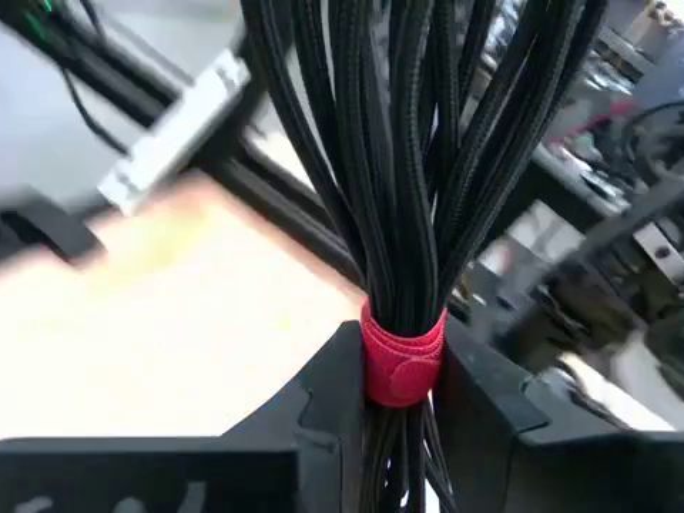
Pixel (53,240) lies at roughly 27.8 centimetres from the camera.
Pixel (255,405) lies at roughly 27.9 centimetres from the camera.
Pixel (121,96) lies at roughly 42.1 centimetres from the camera.
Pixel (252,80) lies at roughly 37.6 centimetres from the camera.
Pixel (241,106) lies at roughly 38.8 centimetres from the camera.
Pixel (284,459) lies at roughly 3.5 centimetres from the camera.
